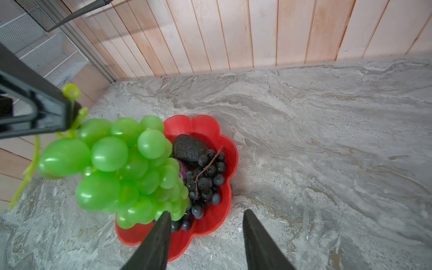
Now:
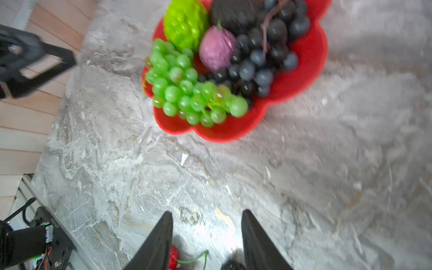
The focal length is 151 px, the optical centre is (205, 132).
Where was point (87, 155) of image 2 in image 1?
[43, 239]
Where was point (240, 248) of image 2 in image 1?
out of view
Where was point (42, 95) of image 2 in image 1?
[22, 161]
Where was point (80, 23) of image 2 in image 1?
[84, 104]
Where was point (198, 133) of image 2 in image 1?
hidden
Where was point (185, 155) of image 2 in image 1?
hidden
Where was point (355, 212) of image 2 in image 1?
out of view
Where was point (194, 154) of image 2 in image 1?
hidden
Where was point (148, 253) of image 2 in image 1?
on the gripper
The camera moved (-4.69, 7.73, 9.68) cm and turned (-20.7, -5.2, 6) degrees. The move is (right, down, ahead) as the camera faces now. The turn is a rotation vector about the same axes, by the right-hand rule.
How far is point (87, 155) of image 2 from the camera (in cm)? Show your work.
Same point in image 1: (43, 239)
Lens distortion: small, but non-square pixels can throw off triangulation
Depth ≈ 36.8 cm
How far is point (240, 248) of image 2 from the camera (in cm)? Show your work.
Same point in image 1: out of view, so can't triangulate
Depth ≈ 17.8 cm
